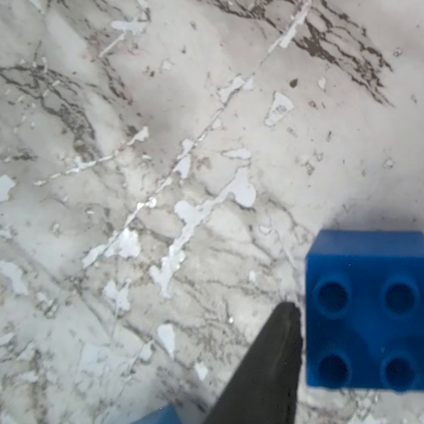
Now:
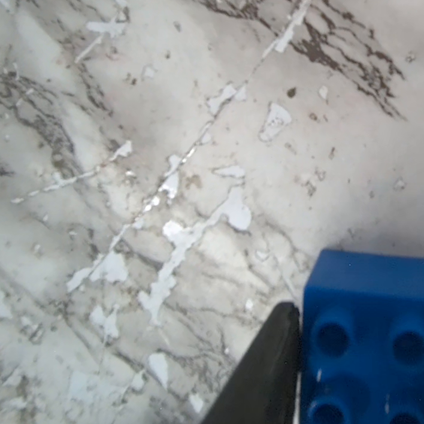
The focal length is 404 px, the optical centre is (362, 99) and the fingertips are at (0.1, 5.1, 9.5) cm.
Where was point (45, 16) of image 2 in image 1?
[74, 16]
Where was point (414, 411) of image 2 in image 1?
[406, 355]
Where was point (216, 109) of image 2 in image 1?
[226, 98]
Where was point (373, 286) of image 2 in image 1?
[367, 253]
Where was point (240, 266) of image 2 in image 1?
[244, 240]
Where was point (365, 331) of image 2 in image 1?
[361, 292]
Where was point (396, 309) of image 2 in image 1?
[388, 269]
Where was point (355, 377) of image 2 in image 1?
[354, 332]
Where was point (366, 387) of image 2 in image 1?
[364, 341]
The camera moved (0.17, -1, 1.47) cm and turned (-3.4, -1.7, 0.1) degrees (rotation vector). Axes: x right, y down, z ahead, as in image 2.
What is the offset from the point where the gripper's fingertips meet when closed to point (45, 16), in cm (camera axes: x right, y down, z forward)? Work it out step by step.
Same point in image 1: (74, 16)
Lens distortion: small
Without the rotation = (74, 16) rotated by (3.4, 1.7, -0.1) degrees = (88, -7)
Disparity in x = 88 − 45 = 43 px
Pixels from centre = 88 − 362 = -274 px
Depth = (focal length × move right − pixels from centre × move ahead) ÷ disparity = (404 × 0.17 − (-274) × 1.47) ÷ 43 = (68.68 − (-402.78)) ÷ 43 = 471.46 ÷ 43 = 11.0 cm
Right of the camera ≈ -8.7 cm
Down from the camera ≈ -2.1 cm
From the fingertips = (right, down, depth) − fingertips = (-8.7, -2.1, 11.0) − (0.1, 5.1, 9.5) = (-8.8, -7.2, 1.5) cm
If I closed now, would that point be between the fingertips? no
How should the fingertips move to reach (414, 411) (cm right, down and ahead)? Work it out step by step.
Same point in image 1: (406, 355)
Lens distortion: small
Without the rotation = (406, 355) rotated by (3.4, 1.7, -0.1) degrees = (417, 323)
Disparity in y = 323 − 411 = -88 px
Pixels from centre = 323 − 99 = 224 px
Depth = (focal length × move down − pixels from centre × move ahead) ÷ disparity = (404 × (-1) − 224 × 1.47) ÷ (-88) = (-404 − 329.28) ÷ (-88) = -733.28 ÷ (-88) = 8.3 cm
Right of the camera ≈ 1.1 cm
Down from the camera ≈ 6.0 cm
From the fingertips = (right, down, depth) − fingertips = (1.1, 6.0, 8.3) − (0.1, 5.1, 9.5) = (1.0, 0.9, -1.2) cm
If I closed now, would that point be between the fingertips? yes
